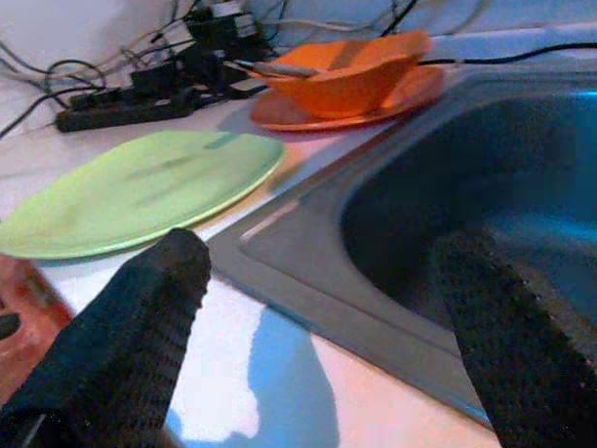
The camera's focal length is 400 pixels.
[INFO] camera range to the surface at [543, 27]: 44.4 cm
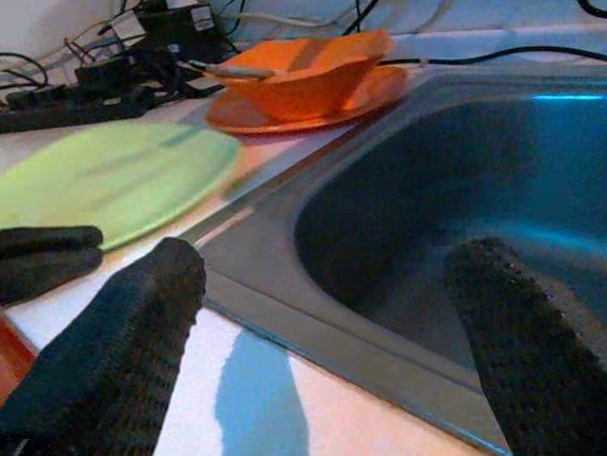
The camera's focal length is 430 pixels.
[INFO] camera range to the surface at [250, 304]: 21.5 cm
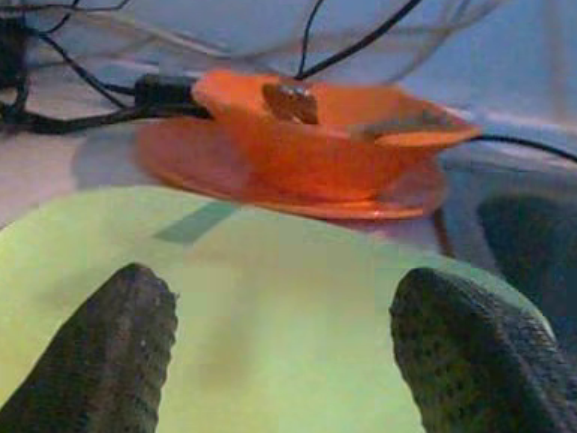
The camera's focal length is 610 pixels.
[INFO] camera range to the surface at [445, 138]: 36.6 cm
